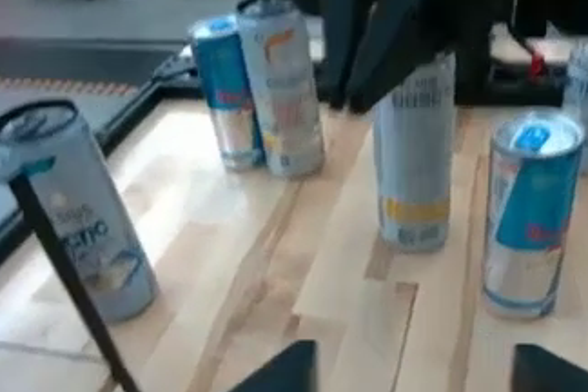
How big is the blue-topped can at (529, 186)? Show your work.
Real size ≈ 13.6 cm
Endpoints: (508, 314), (542, 112)
Apparent size = √((542 - 508)² + (314 - 112)²) = 205 px
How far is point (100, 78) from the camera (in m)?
2.864
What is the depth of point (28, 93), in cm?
282.8
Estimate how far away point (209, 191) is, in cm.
56.0
